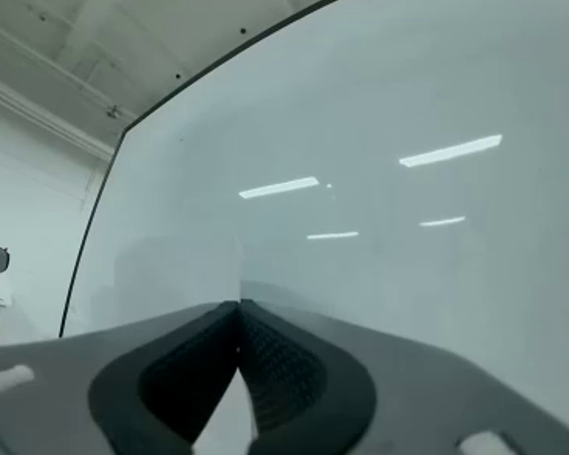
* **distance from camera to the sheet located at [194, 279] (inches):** 8.1
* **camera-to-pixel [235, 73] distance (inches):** 11.1
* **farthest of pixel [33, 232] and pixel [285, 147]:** pixel [33, 232]
